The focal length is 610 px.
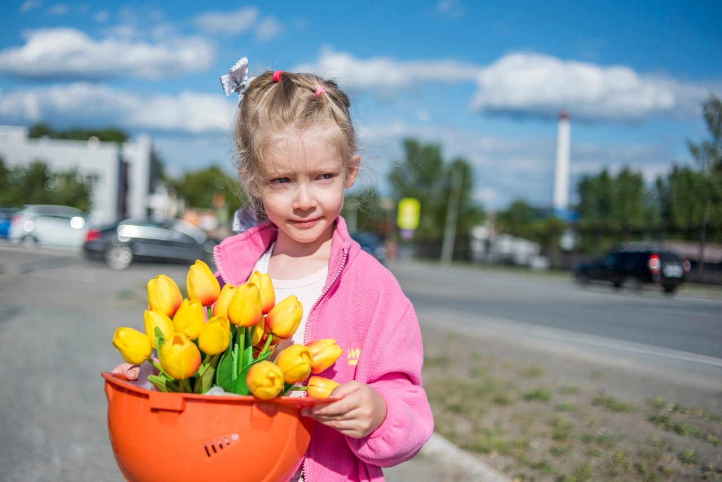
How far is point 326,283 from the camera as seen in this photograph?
1604mm

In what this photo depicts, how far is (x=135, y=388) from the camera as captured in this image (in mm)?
1070

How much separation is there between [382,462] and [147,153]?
179ft

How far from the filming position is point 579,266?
70.9ft

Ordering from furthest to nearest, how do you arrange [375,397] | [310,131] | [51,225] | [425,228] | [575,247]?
[425,228] → [575,247] → [51,225] → [310,131] → [375,397]

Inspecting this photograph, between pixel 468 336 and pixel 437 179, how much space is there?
213 ft

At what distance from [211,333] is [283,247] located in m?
0.76

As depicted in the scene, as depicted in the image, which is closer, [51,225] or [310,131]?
[310,131]

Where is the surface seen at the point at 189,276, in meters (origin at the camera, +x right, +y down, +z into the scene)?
(-0.38, 0.08, 1.33)

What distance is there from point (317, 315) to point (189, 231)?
1636 cm

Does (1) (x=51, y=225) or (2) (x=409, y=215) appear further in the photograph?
(2) (x=409, y=215)

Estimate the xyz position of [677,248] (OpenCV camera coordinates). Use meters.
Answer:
(10.65, 0.26, 20.52)

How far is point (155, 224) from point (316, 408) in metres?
16.7

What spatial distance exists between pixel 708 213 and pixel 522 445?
8.49 m

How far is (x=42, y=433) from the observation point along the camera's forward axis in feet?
11.9

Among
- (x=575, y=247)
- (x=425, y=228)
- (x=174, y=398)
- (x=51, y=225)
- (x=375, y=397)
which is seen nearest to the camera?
(x=174, y=398)

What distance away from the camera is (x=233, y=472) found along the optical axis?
1.10 m

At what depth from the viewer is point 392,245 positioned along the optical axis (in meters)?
41.1

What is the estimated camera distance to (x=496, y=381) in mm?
5277

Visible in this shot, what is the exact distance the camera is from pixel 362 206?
86.9 inches

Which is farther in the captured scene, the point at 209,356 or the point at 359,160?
the point at 359,160

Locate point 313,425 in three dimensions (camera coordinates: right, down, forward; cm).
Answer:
(-11, 41, 135)

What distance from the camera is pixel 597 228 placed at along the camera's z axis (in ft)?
93.0
